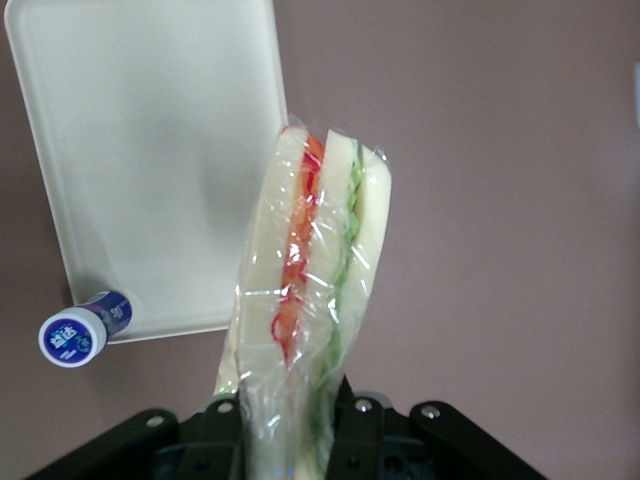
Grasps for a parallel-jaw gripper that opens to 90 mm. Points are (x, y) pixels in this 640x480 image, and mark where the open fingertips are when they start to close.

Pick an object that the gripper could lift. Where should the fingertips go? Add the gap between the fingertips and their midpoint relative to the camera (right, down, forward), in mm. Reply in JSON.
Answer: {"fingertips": [[61, 299], [110, 356]], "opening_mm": 76, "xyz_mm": [-244, 90, 390]}

